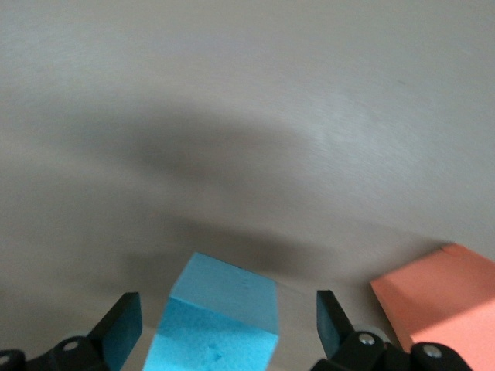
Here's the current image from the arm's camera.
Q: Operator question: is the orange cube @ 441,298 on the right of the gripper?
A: Yes
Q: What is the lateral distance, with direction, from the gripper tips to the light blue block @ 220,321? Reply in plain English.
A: 0.1 in to the left, roughly.
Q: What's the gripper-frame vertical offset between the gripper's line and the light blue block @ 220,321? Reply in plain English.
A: Just 0.1 in down.
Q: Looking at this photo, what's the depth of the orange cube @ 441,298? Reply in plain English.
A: Estimated at 6.2 in.
